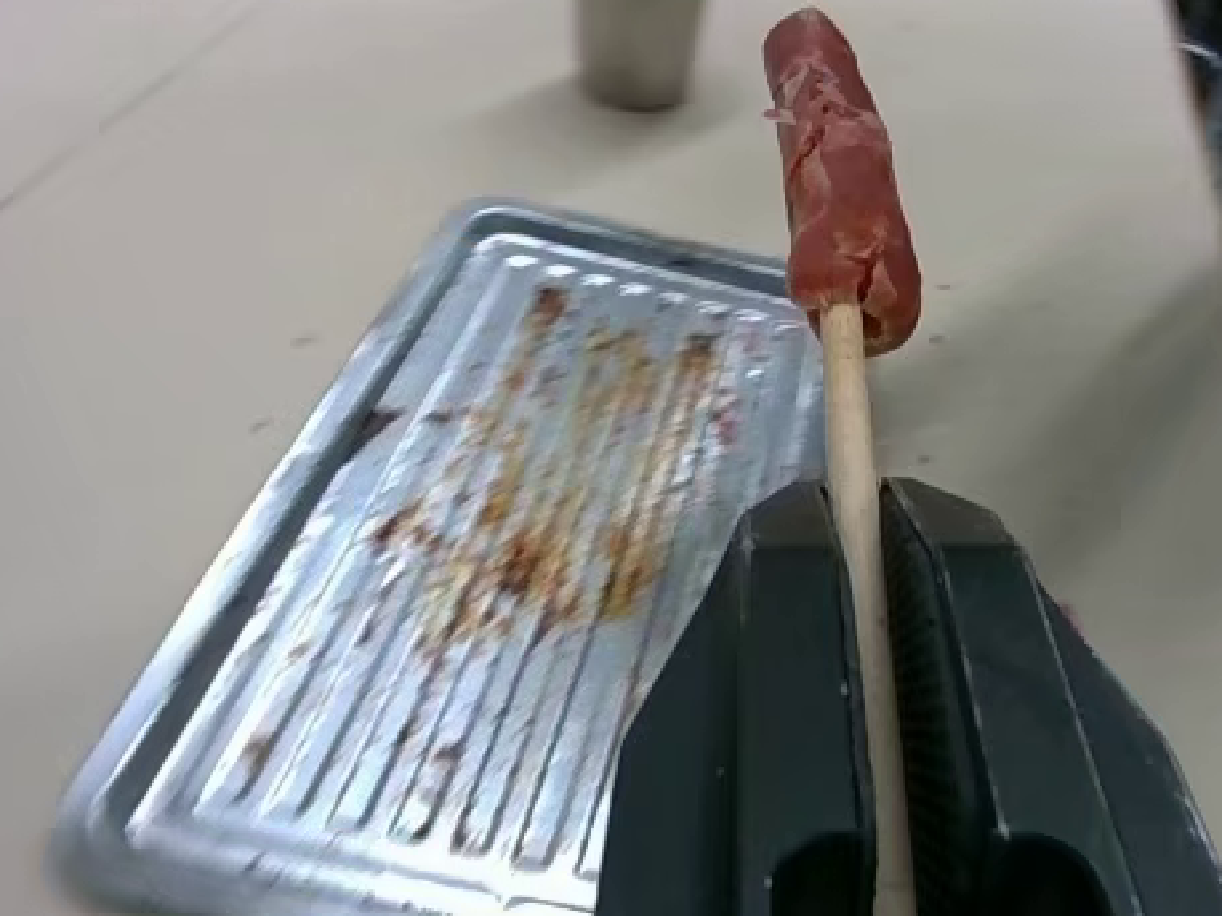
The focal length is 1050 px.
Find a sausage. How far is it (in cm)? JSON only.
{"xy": [853, 256], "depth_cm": 13.1}
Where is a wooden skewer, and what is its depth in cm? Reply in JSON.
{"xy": [853, 483], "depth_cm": 9.6}
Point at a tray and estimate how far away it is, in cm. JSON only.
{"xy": [358, 757], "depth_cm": 21.1}
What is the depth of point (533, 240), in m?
0.342
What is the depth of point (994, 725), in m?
0.063
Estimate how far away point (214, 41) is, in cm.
41.8
